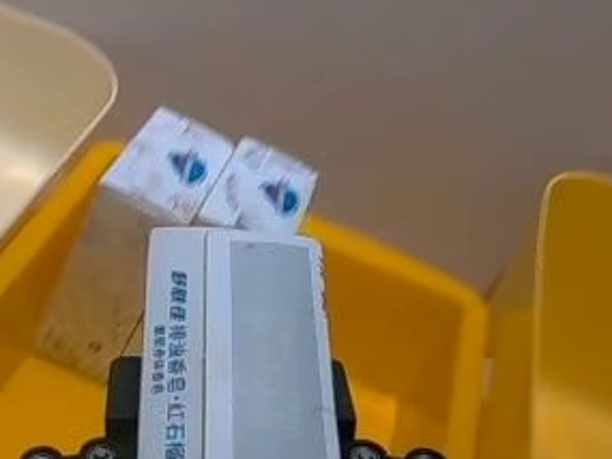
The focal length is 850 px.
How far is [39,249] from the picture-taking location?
29.9cm

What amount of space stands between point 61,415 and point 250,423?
0.21 metres

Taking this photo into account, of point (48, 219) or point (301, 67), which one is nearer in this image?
point (48, 219)

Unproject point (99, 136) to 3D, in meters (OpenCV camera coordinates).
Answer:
(-0.092, -0.042, 0.368)

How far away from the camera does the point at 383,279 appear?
0.36 meters

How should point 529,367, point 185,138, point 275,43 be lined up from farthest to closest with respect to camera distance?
point 275,43 > point 185,138 > point 529,367

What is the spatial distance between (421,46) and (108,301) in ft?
0.56

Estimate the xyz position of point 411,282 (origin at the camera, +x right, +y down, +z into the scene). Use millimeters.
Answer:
(42, 22, 363)

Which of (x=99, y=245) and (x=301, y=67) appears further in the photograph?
(x=301, y=67)

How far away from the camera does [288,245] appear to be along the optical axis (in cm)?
16.3

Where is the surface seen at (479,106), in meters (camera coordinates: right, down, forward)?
(0.074, -0.054, 0.380)

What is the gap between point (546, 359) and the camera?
0.43 m

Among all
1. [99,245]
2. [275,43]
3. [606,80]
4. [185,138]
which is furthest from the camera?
[275,43]

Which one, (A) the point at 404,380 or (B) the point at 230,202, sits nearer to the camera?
(B) the point at 230,202

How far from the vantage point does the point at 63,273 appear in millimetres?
312

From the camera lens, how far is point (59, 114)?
42.1cm

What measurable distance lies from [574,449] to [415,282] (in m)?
0.13

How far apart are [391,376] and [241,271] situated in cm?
24.6

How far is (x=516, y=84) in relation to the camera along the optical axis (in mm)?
371

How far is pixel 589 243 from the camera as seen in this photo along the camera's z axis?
1.288ft

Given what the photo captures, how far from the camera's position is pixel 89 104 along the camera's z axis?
405 millimetres
